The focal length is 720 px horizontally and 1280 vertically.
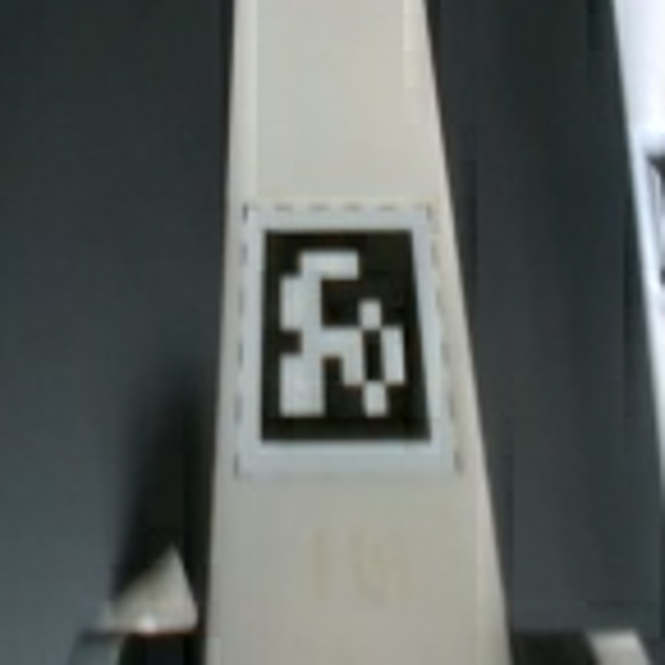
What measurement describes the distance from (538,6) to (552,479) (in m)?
0.070

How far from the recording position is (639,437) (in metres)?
0.196

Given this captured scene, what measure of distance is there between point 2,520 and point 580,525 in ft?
0.501

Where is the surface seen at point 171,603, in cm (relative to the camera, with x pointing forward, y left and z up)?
(18.4, 4.1, -3.9)

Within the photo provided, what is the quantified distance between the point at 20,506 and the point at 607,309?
0.514 ft

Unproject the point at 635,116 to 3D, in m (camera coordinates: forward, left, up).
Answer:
(0.185, -0.076, 0.031)

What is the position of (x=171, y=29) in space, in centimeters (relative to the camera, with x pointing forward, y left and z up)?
(18.3, 4.1, 4.4)

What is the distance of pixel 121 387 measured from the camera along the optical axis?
18.8 centimetres

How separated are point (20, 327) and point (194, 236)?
4.7 centimetres

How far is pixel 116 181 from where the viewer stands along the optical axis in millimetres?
184

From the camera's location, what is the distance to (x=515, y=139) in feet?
0.621

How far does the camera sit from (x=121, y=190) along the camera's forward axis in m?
0.184

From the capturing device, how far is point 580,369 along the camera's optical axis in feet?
0.637

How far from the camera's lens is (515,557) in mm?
197

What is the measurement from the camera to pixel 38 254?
0.605ft

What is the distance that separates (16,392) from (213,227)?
57 millimetres

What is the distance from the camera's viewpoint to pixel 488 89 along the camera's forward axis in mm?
188

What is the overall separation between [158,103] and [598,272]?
11.7 centimetres
